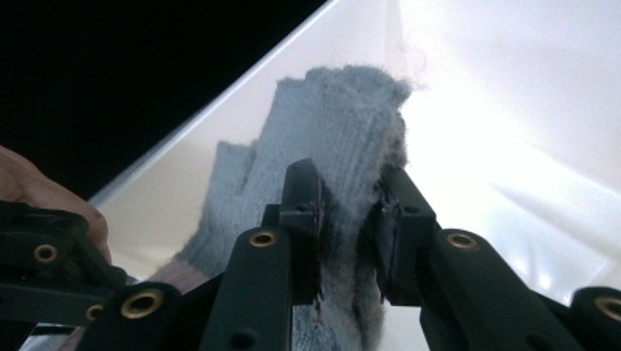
Prompt: What's the camera's distance to the point at column 579, row 61 (cm)? No need to be exact. Format: JSON
Response: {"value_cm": 18}

Prompt: How far is the white box near column 524, row 104 from where the picture was taken (cm)? No need to be exact. Format: JSON
Response: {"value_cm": 23}

Prompt: Which object lies further away from the lens, the point at column 414, row 36 or the point at column 607, row 265? Format: JSON
Response: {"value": "point at column 414, row 36"}

Prompt: At what distance from the camera does the point at column 617, row 226 appear (cm)? No need to be exact. Format: JSON
Response: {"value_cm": 22}

